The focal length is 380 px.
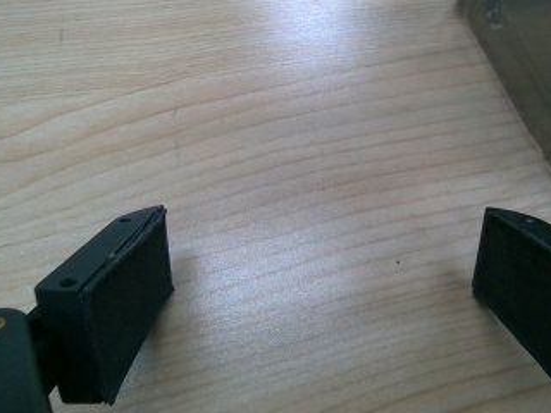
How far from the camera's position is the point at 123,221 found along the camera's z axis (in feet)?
0.280

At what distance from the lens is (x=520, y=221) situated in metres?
0.077

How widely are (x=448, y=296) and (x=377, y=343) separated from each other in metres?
0.023

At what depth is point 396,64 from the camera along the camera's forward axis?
138 mm

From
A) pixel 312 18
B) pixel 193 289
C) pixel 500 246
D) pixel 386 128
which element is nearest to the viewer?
pixel 500 246

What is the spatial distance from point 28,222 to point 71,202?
0.013 meters

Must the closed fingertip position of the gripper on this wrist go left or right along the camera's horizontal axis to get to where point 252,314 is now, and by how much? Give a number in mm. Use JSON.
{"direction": "left", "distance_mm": 20}

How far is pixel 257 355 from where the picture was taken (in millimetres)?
92

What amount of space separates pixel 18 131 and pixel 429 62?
147 mm

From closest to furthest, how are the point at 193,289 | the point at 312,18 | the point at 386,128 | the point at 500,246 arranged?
1. the point at 500,246
2. the point at 193,289
3. the point at 386,128
4. the point at 312,18

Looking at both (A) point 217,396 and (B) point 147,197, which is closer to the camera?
(A) point 217,396

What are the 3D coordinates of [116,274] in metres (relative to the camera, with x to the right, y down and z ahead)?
(-0.029, 0.012, 0.069)

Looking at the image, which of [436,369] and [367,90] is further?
[367,90]

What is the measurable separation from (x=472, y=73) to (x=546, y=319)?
0.100m

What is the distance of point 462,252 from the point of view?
0.338 feet

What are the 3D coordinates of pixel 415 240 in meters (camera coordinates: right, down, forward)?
(0.040, 0.010, 0.105)

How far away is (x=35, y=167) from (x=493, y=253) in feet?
0.435

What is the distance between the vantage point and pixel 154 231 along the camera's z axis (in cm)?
8.2

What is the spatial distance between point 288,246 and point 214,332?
1.18 inches

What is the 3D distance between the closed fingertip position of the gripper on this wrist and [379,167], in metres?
0.028

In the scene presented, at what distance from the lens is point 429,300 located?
3.82 inches

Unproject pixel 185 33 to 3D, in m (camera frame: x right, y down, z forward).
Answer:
(-0.036, -0.068, 0.149)

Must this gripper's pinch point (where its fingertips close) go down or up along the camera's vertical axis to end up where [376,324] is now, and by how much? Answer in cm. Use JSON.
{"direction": "down", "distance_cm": 2.3}

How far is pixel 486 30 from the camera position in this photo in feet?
0.475

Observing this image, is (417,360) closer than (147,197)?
Yes

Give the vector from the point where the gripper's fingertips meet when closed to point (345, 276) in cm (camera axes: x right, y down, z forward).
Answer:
(0.5, 1.1, -1.2)

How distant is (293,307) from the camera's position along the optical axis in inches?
3.84
